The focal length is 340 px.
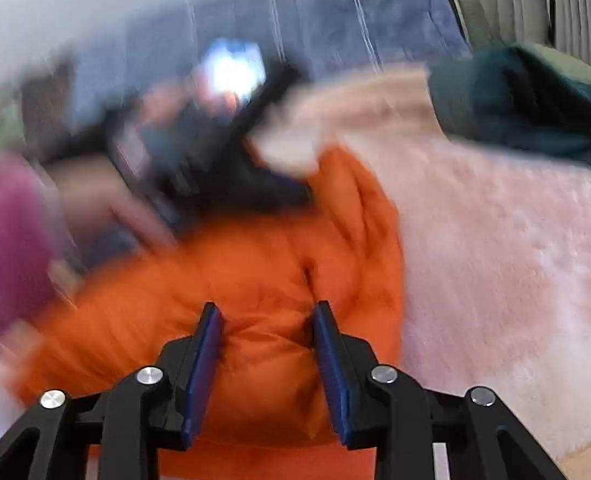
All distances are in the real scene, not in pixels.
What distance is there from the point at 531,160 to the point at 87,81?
141.4cm

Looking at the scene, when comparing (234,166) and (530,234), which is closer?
(234,166)

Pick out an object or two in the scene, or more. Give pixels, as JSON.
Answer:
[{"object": "jacket", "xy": [272, 254]}]

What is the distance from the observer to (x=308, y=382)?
0.353 ft

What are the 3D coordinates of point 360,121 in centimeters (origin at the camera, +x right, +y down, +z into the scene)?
(12.8, -22.4, 60.0)

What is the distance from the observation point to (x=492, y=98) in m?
0.270

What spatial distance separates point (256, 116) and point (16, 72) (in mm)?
1874

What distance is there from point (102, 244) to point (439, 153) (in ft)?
1.032

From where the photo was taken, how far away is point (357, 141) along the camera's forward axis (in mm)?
388

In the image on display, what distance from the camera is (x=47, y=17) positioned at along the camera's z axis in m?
0.969

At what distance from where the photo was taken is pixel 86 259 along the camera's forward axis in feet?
0.556

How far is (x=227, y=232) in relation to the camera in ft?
0.540

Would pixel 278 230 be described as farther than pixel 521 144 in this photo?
No

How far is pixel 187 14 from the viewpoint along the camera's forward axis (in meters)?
0.985

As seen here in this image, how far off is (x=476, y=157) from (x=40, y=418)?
0.366m

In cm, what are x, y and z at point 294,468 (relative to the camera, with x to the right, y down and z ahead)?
(0.2, 9.8, 11.7)

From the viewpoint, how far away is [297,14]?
95.8 cm

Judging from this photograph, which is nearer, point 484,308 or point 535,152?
point 484,308
